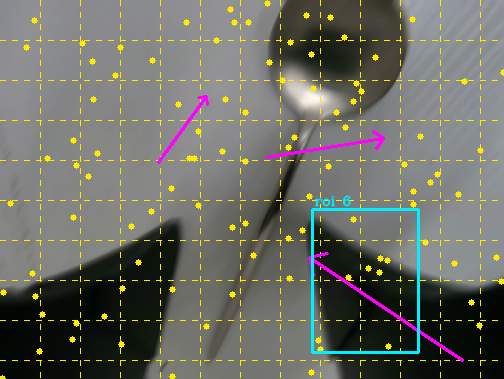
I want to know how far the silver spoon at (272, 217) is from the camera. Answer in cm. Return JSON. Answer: {"estimate_cm": 15.2}
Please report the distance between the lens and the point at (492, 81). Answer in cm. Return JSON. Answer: {"estimate_cm": 11.3}
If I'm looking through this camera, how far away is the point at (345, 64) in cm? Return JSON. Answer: {"estimate_cm": 12.0}
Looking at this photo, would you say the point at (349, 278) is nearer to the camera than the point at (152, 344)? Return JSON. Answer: {"estimate": true}
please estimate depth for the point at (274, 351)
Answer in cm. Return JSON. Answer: {"estimate_cm": 18.3}
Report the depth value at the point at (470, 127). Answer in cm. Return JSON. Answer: {"estimate_cm": 11.9}
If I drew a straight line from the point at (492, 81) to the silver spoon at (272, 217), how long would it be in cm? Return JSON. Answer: {"estimate_cm": 10.3}
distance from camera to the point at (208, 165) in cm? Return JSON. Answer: {"estimate_cm": 15.3}
